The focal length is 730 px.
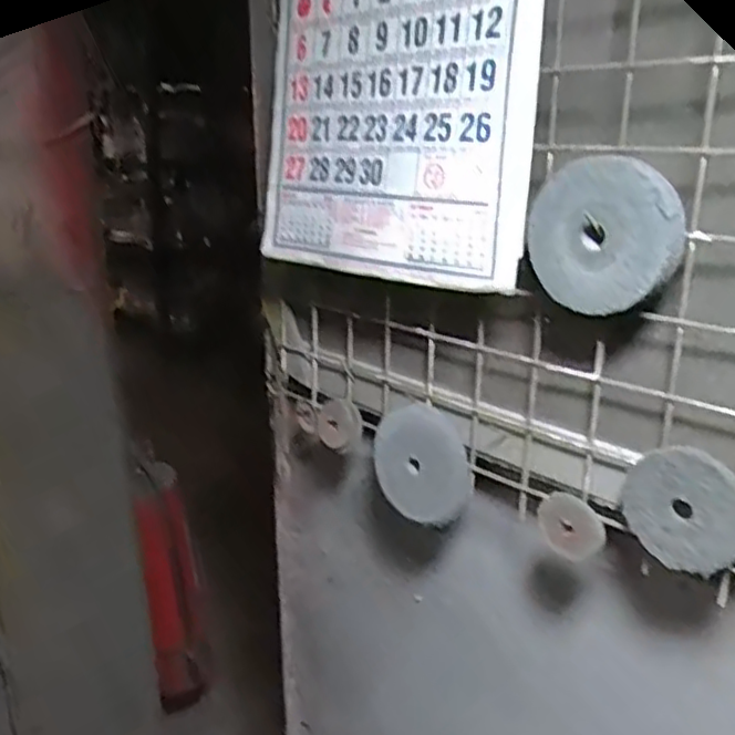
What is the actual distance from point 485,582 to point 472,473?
0.15 m

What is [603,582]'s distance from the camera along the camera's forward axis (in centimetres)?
62.7

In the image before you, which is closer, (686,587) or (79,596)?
(686,587)

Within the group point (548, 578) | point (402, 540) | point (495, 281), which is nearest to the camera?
point (495, 281)

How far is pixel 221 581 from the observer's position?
6.105 ft

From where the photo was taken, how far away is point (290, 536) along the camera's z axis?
898 millimetres

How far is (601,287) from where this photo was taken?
48.9cm

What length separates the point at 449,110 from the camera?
541mm

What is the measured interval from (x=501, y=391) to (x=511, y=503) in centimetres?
10.5

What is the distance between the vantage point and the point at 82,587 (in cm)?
172.5

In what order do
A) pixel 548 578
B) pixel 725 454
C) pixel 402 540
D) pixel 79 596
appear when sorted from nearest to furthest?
pixel 725 454
pixel 548 578
pixel 402 540
pixel 79 596

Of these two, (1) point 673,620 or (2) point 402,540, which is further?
(2) point 402,540

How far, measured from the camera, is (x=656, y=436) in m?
0.53

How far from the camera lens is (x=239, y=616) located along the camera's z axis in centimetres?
186.9

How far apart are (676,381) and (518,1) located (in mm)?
281

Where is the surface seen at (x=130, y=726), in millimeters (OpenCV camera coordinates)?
(-605, 915, 1861)

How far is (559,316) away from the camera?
55.2 cm

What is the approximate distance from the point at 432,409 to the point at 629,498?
0.20 metres

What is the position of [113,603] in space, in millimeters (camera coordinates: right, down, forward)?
(-622, 579, 1790)

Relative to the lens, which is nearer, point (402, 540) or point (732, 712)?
point (732, 712)

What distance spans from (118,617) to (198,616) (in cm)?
19.2

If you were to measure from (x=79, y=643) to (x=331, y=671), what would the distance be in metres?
1.05

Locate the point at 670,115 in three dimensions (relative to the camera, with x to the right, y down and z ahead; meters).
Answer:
(0.216, -0.180, 0.521)
